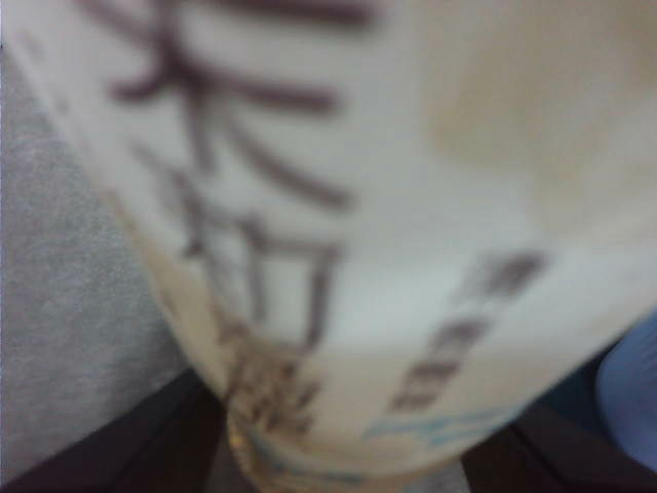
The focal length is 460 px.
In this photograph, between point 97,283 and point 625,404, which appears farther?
point 97,283

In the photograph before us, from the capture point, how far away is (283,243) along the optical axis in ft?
0.160

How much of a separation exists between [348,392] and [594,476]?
0.137ft

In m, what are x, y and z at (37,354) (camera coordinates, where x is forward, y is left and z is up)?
(0.163, 0.104, -0.038)

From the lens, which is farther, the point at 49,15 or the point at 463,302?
the point at 49,15

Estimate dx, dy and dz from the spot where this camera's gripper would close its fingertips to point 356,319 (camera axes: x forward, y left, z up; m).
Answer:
(-0.075, -0.001, 0.022)

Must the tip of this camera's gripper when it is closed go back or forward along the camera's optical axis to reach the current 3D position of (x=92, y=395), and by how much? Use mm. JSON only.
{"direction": "forward", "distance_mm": 34}

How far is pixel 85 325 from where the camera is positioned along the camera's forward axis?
0.562 ft

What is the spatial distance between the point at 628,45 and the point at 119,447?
0.305 ft

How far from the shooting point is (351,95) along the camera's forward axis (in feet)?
0.208

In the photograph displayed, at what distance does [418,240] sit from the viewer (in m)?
0.044

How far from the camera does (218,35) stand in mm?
67

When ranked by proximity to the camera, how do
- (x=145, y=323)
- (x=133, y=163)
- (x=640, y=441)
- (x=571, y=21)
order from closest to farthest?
(x=571, y=21), (x=133, y=163), (x=640, y=441), (x=145, y=323)

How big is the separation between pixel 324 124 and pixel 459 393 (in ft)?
0.132

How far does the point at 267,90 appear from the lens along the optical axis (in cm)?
6.6

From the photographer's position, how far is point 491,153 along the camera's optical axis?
43 millimetres

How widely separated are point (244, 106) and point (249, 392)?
0.132 ft

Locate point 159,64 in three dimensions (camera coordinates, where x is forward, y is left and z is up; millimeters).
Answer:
(74, 28, 29)

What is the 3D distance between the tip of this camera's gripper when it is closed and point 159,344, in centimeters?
8.0

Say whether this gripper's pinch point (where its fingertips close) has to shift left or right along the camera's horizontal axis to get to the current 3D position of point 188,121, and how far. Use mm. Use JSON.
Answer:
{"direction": "left", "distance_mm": 24}

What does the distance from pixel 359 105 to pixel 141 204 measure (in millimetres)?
50

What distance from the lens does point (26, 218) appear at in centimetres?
19.5

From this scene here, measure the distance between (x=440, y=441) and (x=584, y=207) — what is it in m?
0.046

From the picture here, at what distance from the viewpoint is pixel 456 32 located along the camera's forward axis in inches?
2.43

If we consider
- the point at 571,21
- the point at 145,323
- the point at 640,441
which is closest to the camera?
the point at 571,21

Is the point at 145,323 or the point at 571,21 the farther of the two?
the point at 145,323

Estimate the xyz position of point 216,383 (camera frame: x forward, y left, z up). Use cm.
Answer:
(10.5, 2.7, -3.1)
